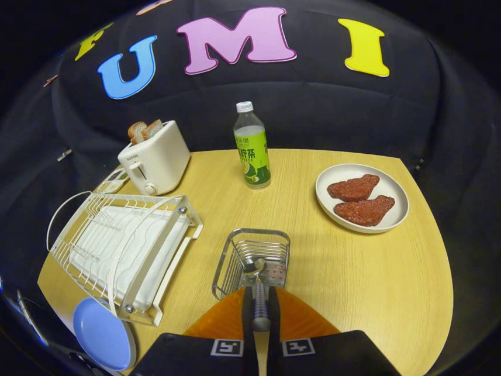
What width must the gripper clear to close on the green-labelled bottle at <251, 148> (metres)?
Approx. 0.060 m.
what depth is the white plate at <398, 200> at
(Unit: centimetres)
Approx. 33.9 cm.
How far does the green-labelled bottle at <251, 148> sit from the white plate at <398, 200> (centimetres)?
Approx. 33.5 cm.
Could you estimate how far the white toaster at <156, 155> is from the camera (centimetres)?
Approx. 38.5 cm.
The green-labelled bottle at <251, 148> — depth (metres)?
Approx. 0.353 m.
